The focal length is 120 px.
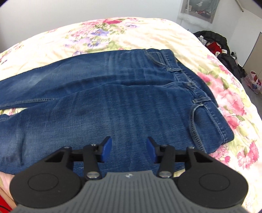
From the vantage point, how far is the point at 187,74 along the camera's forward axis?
0.36m

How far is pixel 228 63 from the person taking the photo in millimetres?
1148

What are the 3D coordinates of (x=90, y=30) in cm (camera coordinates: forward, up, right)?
(53.3, 42.5, -21.0)

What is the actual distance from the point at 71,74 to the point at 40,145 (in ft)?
0.74

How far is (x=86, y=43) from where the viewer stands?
1.485 feet

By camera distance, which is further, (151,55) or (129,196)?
(151,55)

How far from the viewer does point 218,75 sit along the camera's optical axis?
356 millimetres

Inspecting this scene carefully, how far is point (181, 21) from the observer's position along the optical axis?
1.60 meters

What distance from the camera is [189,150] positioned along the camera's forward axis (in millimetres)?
81

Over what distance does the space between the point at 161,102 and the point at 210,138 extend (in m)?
0.14

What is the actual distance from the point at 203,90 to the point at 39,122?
44.8 cm

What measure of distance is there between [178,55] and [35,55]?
65.3 centimetres

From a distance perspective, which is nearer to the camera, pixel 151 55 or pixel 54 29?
pixel 151 55

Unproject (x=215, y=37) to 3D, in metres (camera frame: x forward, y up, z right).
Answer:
(1.436, 1.244, 1.488)

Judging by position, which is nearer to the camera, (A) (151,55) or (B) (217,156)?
(B) (217,156)

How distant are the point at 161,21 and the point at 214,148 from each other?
2.694 ft

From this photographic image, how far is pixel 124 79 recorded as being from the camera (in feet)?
1.04

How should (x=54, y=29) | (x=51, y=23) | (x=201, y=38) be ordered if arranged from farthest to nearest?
1. (x=201, y=38)
2. (x=51, y=23)
3. (x=54, y=29)

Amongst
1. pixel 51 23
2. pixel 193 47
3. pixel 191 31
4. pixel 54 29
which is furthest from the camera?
pixel 191 31

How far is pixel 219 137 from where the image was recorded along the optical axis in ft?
0.68

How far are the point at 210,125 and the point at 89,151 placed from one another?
254mm

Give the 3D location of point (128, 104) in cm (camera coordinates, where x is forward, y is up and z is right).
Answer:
(24.9, 1.2, -0.3)

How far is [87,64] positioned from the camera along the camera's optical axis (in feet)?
1.21
